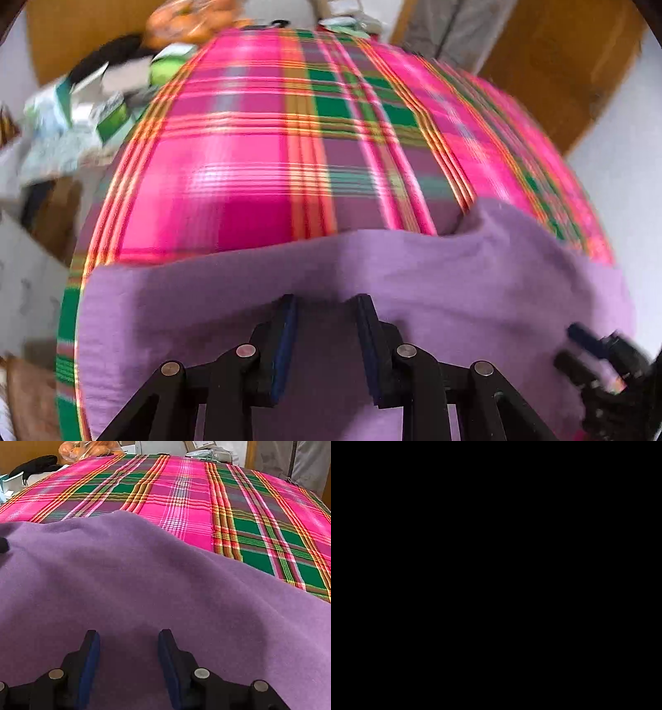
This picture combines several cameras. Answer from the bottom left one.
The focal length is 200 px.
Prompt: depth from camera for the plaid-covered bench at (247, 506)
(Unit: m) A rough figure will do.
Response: 0.30m.

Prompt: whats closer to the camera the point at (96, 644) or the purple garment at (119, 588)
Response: The point at (96, 644).

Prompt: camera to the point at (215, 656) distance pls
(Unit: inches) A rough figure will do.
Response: 5in.

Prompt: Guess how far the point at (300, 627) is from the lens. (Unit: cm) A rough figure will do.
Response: 13cm.

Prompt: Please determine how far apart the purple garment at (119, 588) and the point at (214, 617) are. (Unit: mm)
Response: 72mm.

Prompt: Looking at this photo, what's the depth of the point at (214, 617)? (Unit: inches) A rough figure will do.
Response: 5in.

